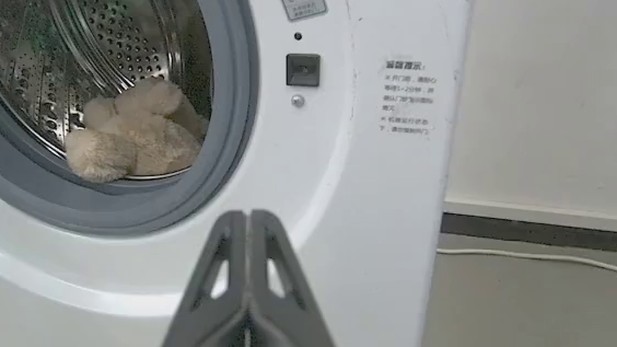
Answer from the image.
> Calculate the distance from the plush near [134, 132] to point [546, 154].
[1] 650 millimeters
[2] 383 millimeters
[1] 650 millimeters
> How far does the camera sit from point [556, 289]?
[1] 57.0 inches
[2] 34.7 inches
[2] 34.7 inches
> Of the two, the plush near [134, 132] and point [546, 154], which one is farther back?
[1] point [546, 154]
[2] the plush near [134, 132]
[1] point [546, 154]
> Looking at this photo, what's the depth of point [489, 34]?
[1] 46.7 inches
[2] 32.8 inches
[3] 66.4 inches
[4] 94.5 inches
[2] 32.8 inches
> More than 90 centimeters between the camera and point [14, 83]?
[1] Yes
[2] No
[2] No
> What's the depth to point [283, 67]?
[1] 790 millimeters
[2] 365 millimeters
[2] 365 millimeters
